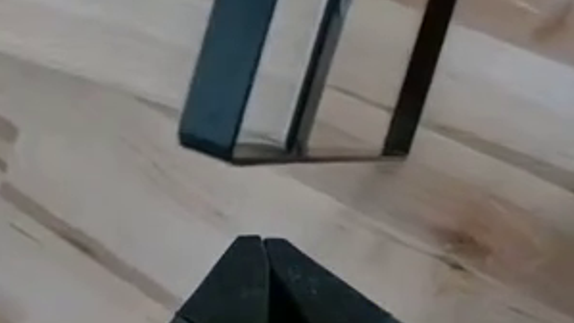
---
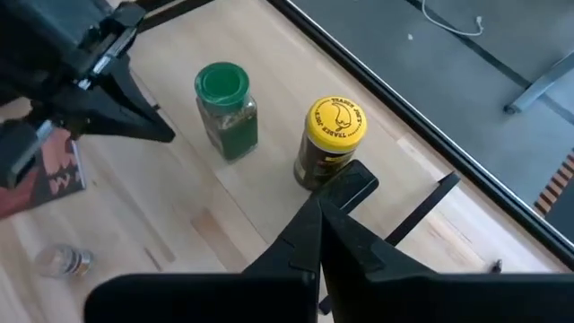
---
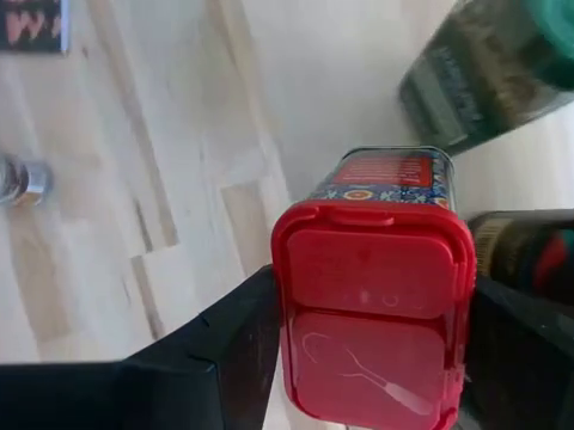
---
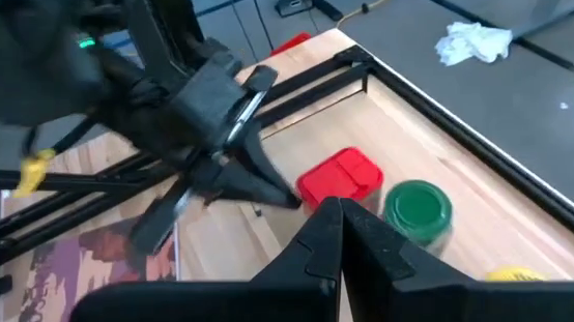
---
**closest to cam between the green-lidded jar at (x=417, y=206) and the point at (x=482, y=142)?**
The green-lidded jar at (x=417, y=206)

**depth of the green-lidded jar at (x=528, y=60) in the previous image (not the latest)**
0.088 m

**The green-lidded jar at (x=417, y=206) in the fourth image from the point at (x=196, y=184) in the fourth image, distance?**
0.157 m

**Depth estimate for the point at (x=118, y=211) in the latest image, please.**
0.573 m

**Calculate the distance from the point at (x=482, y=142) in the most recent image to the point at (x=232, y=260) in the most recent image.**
0.429 m

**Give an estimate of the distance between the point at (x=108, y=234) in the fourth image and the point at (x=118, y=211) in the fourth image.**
0.045 m

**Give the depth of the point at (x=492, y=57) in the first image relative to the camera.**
0.261 m

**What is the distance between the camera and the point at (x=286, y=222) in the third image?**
0.088 m

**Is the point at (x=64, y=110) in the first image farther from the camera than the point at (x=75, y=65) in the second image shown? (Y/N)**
Y

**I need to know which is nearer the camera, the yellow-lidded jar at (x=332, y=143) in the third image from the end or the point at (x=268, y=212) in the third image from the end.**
The yellow-lidded jar at (x=332, y=143) in the third image from the end

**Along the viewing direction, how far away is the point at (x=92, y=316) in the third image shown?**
0.335 m

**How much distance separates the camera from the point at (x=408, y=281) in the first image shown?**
0.271 m

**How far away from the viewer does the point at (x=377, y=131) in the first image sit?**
0.274 m

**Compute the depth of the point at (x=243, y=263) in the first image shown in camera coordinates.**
0.091 m

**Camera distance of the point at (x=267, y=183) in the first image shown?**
0.290 m

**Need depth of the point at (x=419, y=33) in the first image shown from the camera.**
0.269 m

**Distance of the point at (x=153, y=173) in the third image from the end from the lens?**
0.460 m

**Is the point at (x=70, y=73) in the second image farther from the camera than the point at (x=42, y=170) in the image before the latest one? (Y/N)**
N

